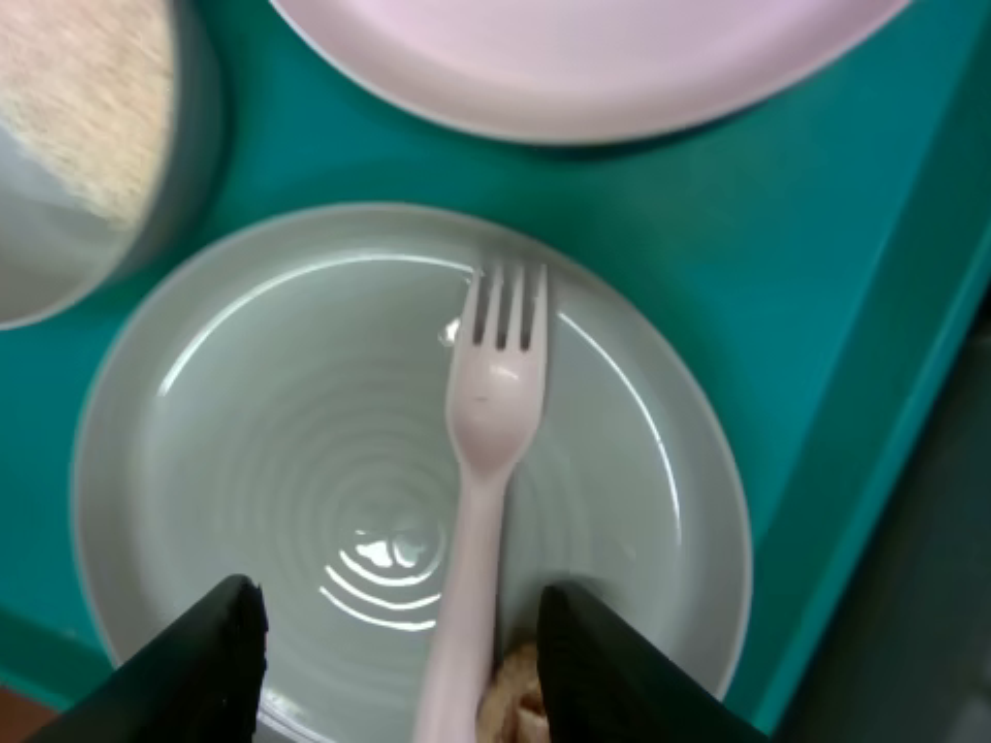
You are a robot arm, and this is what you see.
Question: What's the depth of the pale pink plate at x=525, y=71 in this frame? Give it in cm. Answer in JSON.
Answer: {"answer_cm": 16.7}

Question: The pale pink plate, left or right of the fingertips, and how much? Give it in cm. Answer in JSON. Positive means right.
Answer: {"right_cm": 3.1}

Question: In the wrist camera's image, what's the vertical gap between the pale pink plate and the gripper's pointing direction? Give it in cm. Answer in JSON. Positive means up.
Answer: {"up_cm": 6.9}

